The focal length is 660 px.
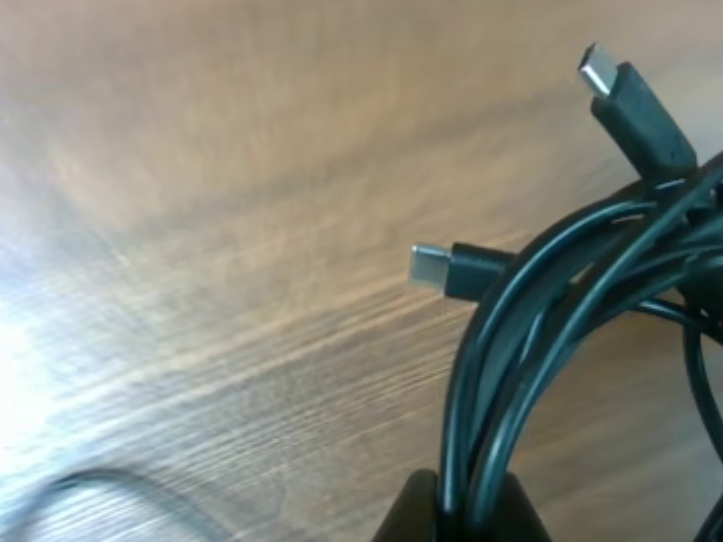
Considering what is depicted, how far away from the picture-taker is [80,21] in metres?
0.23

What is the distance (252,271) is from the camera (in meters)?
0.22

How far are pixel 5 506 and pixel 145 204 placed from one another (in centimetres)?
10.0

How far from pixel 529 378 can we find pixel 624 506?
16.6cm

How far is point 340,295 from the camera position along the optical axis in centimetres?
22.3

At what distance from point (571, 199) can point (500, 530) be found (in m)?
0.18

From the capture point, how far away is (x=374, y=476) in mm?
219

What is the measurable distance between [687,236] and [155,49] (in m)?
0.18

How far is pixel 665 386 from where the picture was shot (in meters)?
0.22

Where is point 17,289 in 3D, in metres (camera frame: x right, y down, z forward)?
(-0.104, 0.006, 0.220)

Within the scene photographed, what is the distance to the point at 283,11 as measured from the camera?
0.23 metres

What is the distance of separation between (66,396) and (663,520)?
0.20 meters

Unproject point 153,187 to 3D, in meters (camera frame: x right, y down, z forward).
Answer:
(-0.065, -0.027, 0.224)

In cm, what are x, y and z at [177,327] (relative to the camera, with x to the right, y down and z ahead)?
(-5.7, 1.8, 22.1)

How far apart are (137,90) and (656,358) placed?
0.654ft

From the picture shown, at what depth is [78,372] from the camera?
219mm

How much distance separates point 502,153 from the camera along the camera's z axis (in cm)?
22.9

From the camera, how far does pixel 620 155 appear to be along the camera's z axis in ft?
0.76
